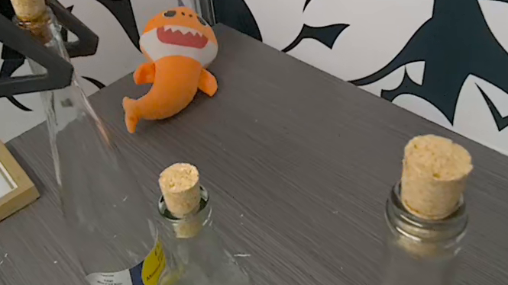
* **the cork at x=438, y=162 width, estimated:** 2.0 centimeters.
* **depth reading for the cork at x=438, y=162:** 17.0 centimeters.
